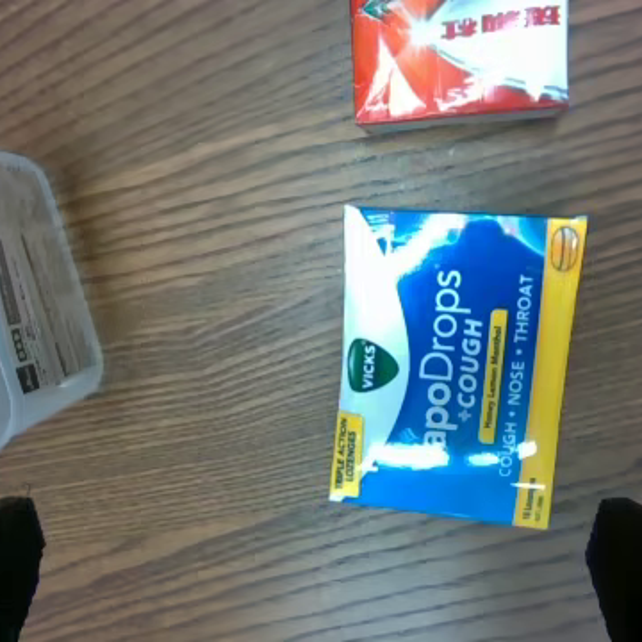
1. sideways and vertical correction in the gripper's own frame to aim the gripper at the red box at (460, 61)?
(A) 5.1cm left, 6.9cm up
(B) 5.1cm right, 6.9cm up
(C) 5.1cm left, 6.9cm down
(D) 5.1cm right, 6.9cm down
B
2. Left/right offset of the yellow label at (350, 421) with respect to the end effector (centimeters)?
1.5cm right
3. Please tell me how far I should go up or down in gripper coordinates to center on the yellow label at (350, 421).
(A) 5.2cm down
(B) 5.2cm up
A
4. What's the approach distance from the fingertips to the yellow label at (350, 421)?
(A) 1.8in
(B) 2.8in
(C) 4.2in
C
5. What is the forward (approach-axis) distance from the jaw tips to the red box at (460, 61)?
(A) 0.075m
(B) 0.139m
B
